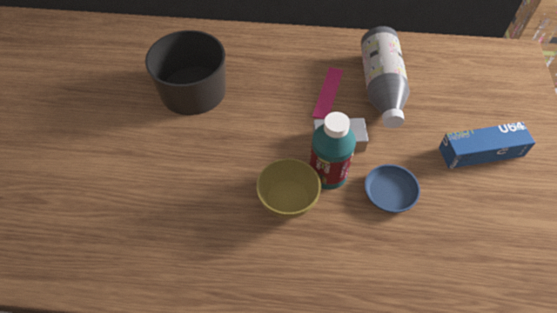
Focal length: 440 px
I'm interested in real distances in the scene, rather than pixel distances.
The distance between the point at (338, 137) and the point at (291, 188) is 11 cm.
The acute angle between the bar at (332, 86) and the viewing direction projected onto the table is 17°.
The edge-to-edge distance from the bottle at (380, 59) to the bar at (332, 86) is 4 cm.
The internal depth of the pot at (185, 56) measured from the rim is 7 cm.
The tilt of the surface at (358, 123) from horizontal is 0°.
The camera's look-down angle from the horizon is 56°.
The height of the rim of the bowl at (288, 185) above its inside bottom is 4 cm.
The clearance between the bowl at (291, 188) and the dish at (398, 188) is 7 cm.
